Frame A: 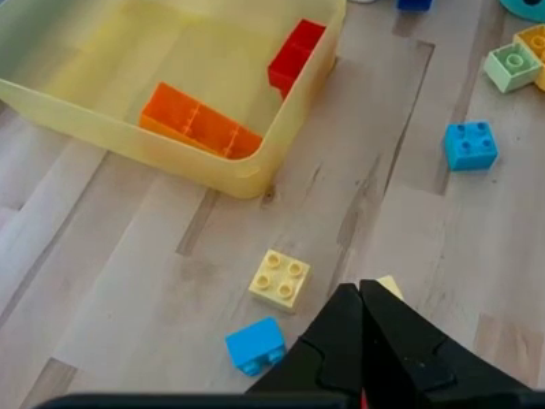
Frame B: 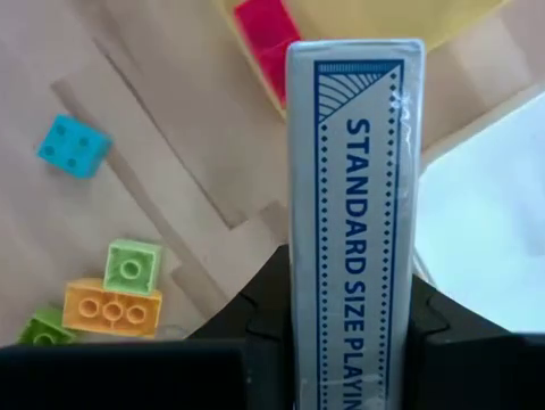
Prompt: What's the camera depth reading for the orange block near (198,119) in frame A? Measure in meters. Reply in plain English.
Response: I'd say 0.327 meters.

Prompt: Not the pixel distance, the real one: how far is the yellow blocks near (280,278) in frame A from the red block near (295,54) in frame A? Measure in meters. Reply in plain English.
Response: Approximately 0.182 meters.

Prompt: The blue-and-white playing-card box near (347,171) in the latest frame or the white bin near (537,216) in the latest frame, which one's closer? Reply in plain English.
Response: I'd say the blue-and-white playing-card box.

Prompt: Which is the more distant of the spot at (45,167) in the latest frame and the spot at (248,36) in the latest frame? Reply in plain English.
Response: The spot at (45,167) in the latest frame is farther.

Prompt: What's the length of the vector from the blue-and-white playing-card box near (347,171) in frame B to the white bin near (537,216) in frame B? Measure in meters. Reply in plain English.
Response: About 0.315 meters.

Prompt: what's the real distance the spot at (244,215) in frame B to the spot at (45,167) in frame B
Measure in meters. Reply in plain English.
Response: Somewhere around 0.147 meters.

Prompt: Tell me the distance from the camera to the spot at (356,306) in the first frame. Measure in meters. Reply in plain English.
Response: I'd say 0.087 meters.

